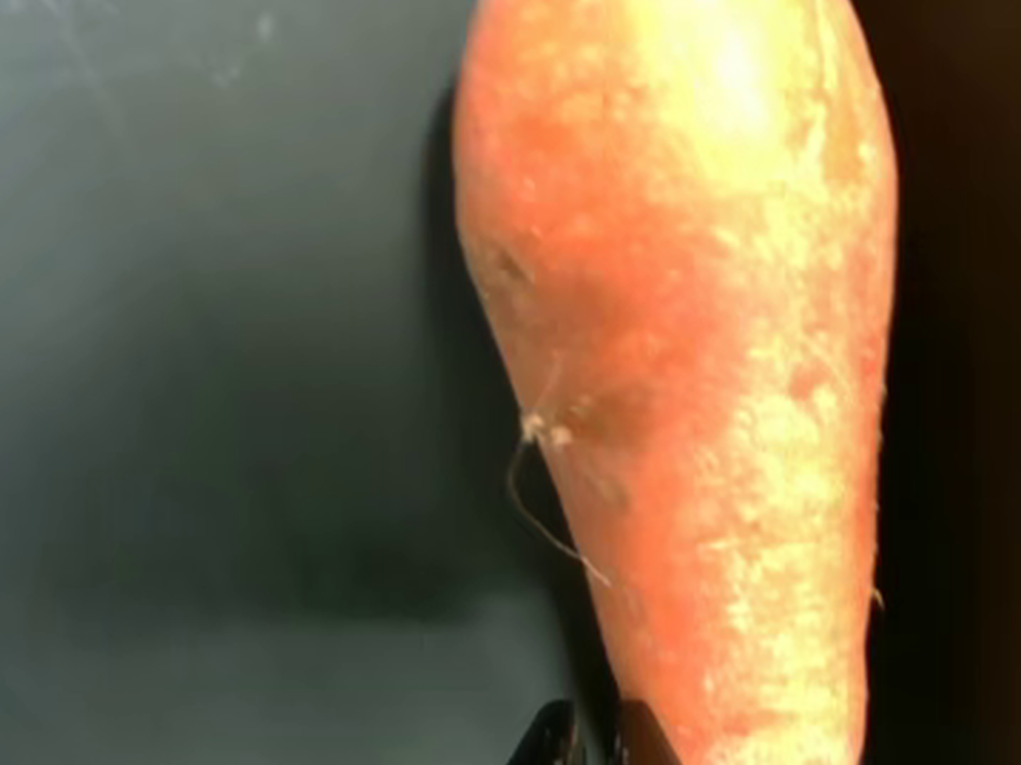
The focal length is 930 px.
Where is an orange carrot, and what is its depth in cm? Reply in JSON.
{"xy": [675, 146], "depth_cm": 7.4}
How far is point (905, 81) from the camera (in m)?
0.086
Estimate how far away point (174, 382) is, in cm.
9.2
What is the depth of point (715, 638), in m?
0.089
